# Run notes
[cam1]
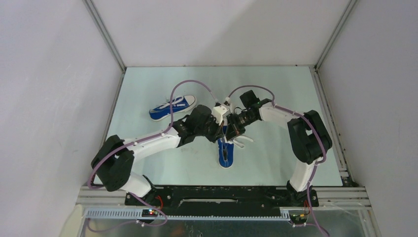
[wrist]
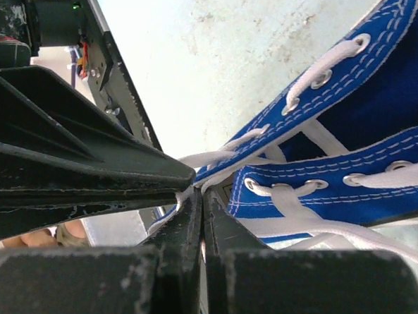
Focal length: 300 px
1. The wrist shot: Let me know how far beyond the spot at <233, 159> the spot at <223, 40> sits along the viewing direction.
9.5 cm more distance.
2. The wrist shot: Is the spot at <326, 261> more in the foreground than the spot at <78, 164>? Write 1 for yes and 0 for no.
1
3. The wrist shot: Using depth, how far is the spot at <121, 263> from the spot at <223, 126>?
Around 22.2 cm, point to point.
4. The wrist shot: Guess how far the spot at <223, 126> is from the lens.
That's 25.2 cm.
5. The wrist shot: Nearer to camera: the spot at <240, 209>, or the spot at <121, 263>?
The spot at <121, 263>, it seems.
